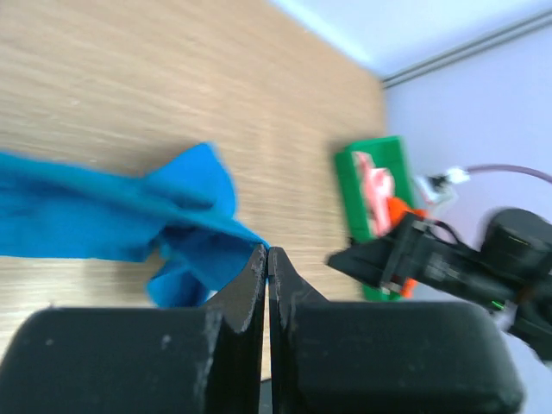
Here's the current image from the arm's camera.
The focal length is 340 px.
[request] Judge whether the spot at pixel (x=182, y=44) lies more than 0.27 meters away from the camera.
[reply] yes
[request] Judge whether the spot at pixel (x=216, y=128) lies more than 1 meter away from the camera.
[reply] no
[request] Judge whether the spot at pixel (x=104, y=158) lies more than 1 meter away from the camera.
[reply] no
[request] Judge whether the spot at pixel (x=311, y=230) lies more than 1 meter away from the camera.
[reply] no
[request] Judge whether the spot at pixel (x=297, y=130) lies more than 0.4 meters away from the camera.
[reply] yes
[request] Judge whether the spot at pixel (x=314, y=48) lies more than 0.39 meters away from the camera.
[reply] yes
